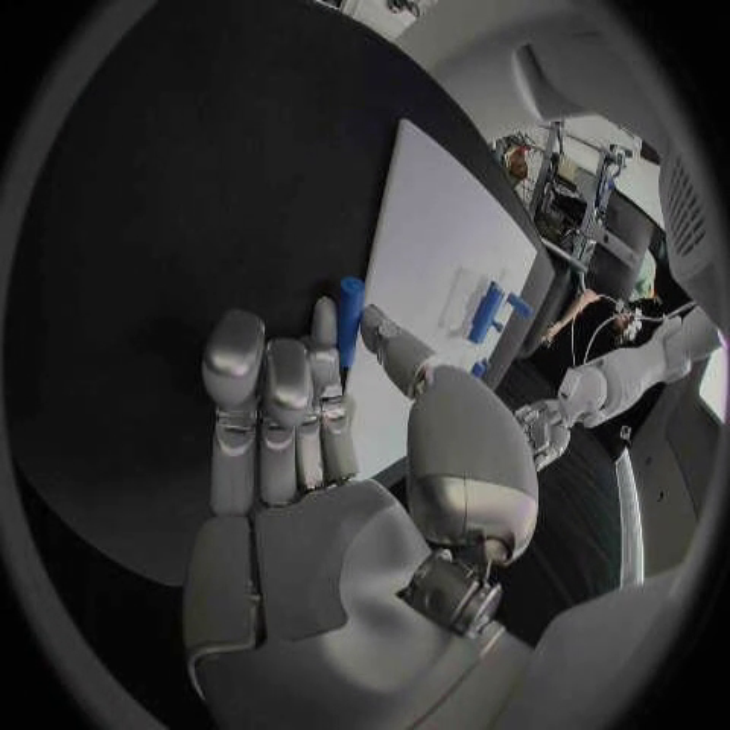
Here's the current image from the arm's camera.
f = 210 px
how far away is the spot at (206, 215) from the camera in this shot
7.0 cm
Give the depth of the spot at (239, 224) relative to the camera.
8.1 cm
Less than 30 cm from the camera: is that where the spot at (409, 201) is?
yes
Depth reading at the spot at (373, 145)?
9.1 cm
